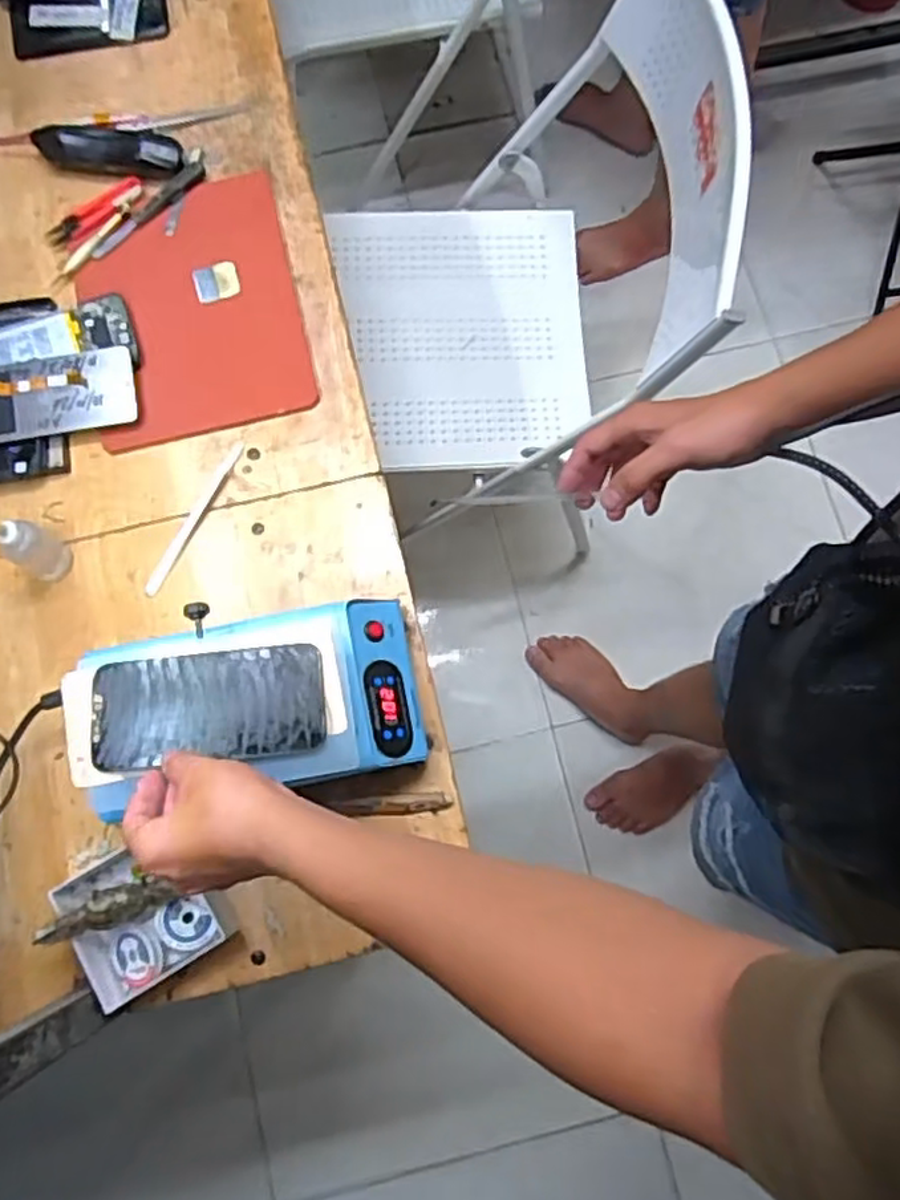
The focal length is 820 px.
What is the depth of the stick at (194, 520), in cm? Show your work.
Opposite edges: (243, 442), (146, 596)
Actual size ~ 16.5 cm
Apparent size = sqrt((243 - 146)**2 + (596 - 442)**2) = 182 px
Depth = focal length * actual size / apparent size = 820 * 16.5 / 182 = 74.3 cm
